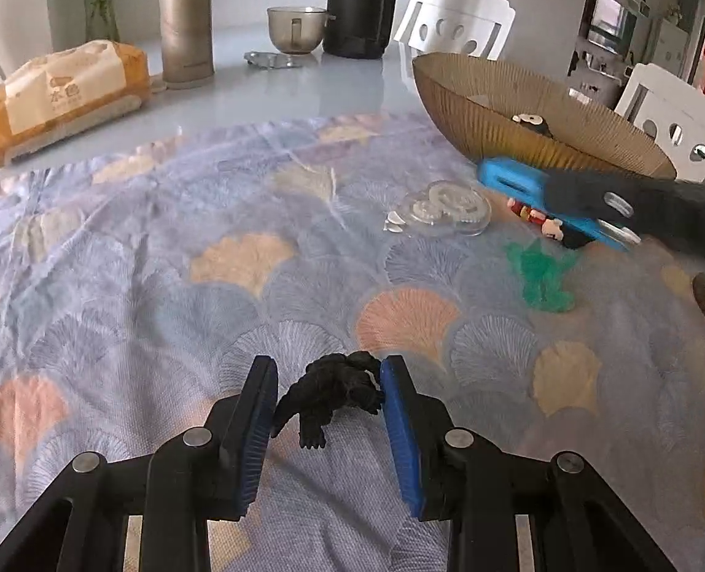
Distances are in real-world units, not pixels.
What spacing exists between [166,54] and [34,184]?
0.822 feet

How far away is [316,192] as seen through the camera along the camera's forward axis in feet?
0.798

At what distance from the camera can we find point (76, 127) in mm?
279

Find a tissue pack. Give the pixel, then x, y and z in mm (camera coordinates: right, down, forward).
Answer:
(65, 96), at (-278, -184, 254)

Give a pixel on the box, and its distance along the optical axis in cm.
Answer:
(459,209), 23.1 cm

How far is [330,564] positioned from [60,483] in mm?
88

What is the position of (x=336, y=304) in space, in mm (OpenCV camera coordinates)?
(-8, 9, 181)

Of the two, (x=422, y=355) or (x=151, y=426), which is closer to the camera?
(x=151, y=426)

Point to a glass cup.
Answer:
(293, 27)

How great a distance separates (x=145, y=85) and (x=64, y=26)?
0.541m

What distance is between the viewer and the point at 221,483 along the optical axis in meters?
0.067

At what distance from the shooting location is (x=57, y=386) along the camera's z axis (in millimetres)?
123

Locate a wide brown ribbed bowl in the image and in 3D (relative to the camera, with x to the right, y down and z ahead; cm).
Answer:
(477, 118), at (8.2, -10.7, 21.7)

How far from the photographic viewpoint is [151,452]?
0.383 ft

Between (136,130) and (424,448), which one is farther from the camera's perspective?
(136,130)

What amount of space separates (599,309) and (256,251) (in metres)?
0.210

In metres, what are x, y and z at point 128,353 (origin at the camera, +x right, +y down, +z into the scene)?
(-0.097, 0.031, 0.143)

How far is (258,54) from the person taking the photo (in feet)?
1.586

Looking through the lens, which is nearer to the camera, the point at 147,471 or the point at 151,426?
the point at 147,471

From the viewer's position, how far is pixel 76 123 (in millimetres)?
277

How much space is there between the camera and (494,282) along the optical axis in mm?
205

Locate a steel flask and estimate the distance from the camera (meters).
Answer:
(185,13), 0.324 meters
